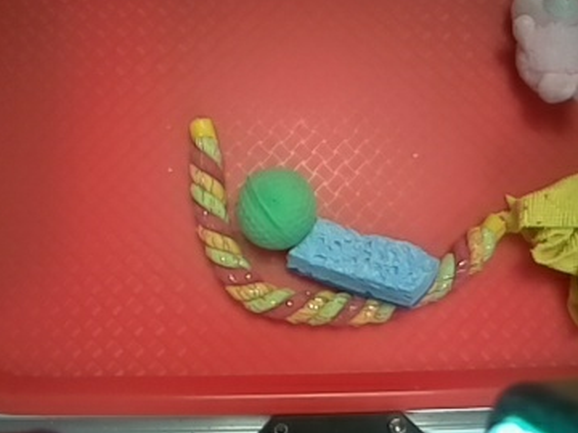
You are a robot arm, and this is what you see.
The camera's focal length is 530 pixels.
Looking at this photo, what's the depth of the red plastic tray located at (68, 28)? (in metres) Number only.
0.29
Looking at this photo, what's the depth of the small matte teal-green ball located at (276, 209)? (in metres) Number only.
0.26
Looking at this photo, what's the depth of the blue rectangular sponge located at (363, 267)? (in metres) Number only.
0.26
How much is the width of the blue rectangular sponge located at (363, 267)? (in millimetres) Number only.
30
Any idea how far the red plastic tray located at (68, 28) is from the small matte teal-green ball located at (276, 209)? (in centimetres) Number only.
16
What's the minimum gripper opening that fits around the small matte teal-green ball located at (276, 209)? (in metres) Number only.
0.04
